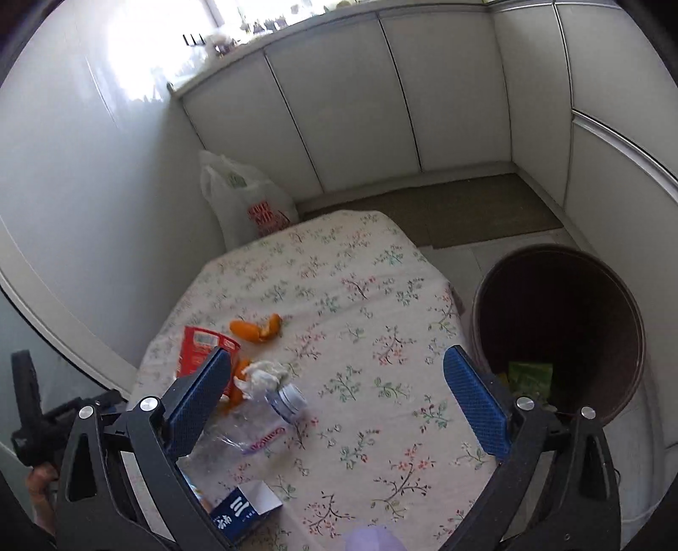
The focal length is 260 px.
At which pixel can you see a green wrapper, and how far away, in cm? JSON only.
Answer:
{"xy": [530, 377], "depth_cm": 33.6}

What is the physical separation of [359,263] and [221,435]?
34.0cm

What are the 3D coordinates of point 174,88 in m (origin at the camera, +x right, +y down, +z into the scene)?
(-0.648, -0.743, 0.673)

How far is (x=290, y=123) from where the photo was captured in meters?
0.828

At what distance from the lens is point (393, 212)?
947 millimetres

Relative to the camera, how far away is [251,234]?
0.925 metres

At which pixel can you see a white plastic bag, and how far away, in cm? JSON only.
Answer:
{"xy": [244, 199], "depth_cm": 85.8}

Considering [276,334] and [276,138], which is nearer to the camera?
[276,334]

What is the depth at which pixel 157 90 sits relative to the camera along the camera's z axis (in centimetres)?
61.0

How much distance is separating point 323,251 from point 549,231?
0.736m

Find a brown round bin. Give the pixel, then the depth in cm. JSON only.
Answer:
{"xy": [559, 335], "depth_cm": 33.7}

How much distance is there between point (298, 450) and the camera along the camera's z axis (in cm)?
24.8

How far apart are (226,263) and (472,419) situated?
1.973 ft

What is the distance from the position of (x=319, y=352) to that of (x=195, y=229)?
753mm

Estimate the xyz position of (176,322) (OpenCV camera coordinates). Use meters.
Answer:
(-0.358, 0.101, 0.492)

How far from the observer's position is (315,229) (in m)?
0.548

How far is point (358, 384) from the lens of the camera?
28.7 centimetres

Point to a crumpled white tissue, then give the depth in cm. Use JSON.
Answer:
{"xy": [265, 375], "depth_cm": 30.4}

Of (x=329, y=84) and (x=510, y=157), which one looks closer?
(x=329, y=84)

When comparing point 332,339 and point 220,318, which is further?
point 220,318

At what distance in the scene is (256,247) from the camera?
582 millimetres
